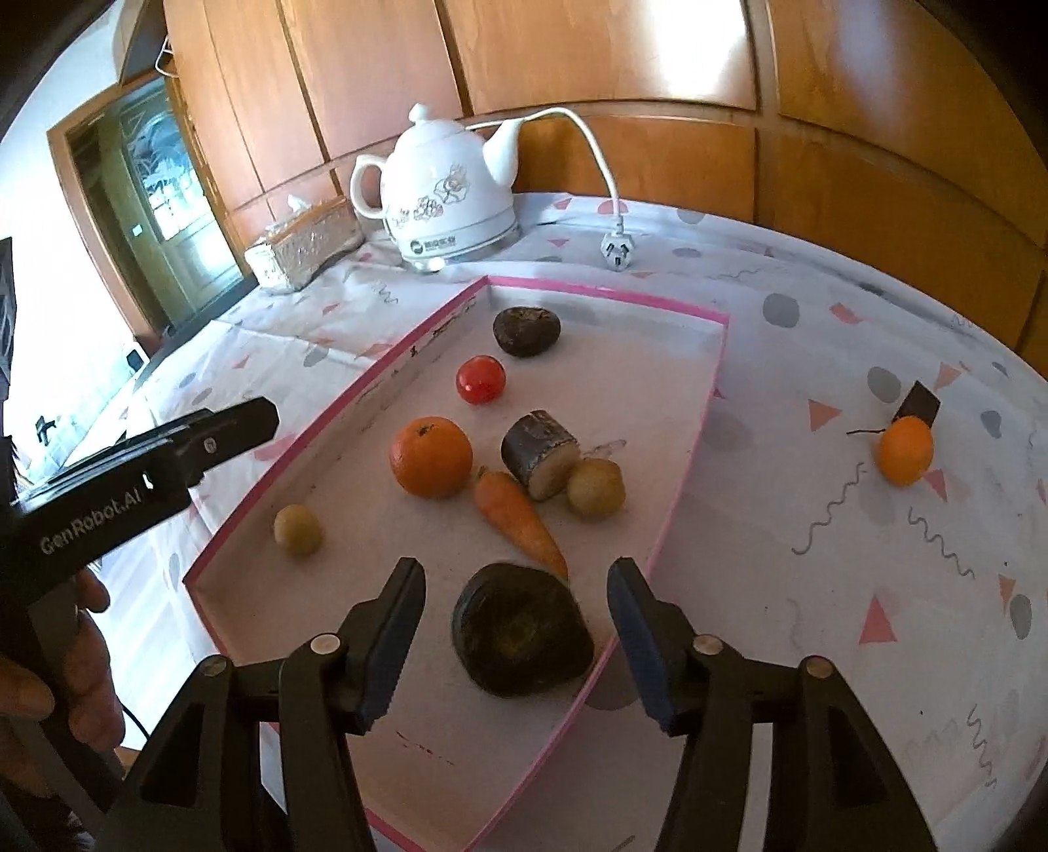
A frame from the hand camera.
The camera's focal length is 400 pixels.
To drag the patterned cloth located at column 791, row 554 toward the centre of the photo, which way should it be pulled, right or left?
Options: left | right
=> left
Is the patterned cloth located at column 791, row 554's pixel x-coordinate less than half the image width?
Options: yes | no
=> no
